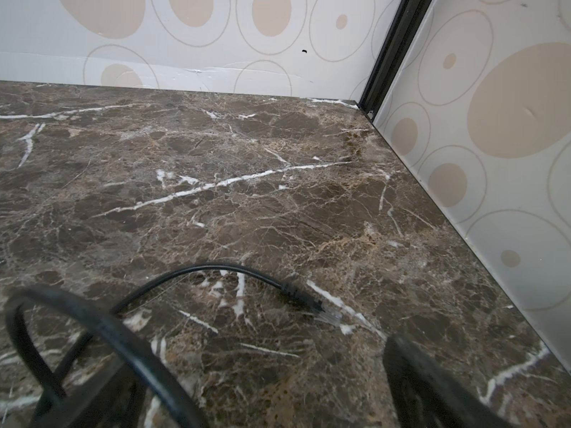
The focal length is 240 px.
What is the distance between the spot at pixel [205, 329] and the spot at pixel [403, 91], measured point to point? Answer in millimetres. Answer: 449 millimetres
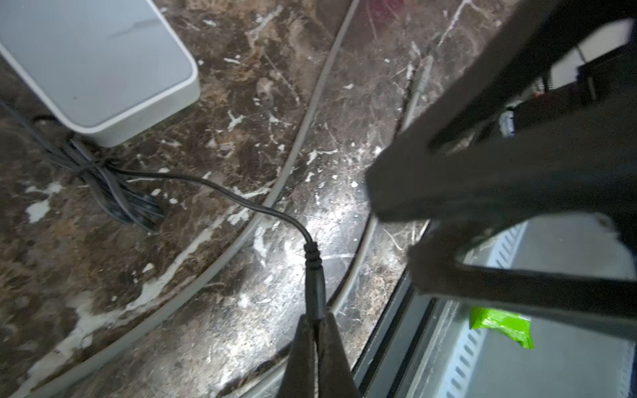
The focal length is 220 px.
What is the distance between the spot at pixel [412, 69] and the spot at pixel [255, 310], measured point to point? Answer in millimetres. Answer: 257 millimetres
